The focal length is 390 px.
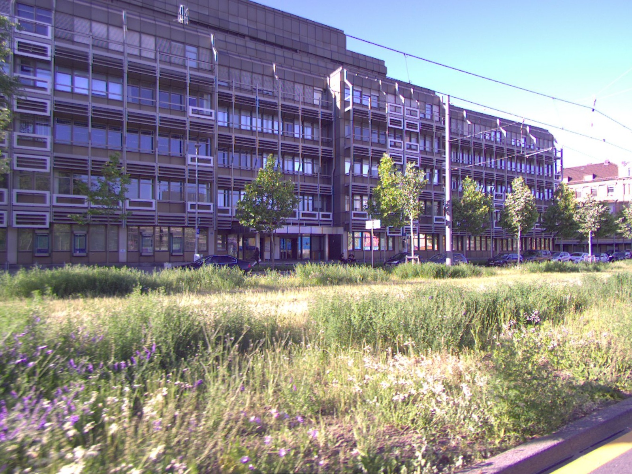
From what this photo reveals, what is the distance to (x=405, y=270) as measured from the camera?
18.9m

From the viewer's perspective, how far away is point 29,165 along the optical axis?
27.6m

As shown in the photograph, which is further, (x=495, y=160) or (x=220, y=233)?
(x=495, y=160)

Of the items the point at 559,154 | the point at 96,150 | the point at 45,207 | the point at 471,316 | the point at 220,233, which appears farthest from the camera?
the point at 559,154

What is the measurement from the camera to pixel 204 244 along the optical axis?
35.5 metres

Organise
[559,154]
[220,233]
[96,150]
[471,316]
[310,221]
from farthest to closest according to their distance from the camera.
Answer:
[559,154] > [310,221] > [220,233] > [96,150] > [471,316]

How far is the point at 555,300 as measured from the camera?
915 centimetres

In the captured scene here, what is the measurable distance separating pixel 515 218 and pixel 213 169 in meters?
24.3

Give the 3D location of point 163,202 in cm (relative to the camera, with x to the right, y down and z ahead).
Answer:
(-1336, -291, 3340)

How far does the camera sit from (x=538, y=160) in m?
67.7

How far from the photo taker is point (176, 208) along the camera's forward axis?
34.0 meters

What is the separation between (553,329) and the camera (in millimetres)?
6666

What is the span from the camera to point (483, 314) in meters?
7.03

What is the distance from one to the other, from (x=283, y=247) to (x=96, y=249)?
18831mm

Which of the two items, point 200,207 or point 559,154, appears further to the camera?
point 559,154

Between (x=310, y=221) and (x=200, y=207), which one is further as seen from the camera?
(x=310, y=221)

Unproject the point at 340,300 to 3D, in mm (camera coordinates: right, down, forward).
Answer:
(416, 1052, 6765)

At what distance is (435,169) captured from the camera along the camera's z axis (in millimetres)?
50978

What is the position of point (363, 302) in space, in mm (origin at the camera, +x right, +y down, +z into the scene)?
(747, 1000, 6182)

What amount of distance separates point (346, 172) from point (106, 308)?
3787 centimetres

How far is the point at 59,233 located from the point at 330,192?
26.6 metres

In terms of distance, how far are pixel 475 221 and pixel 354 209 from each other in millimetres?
13713

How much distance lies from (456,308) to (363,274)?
31.7 ft
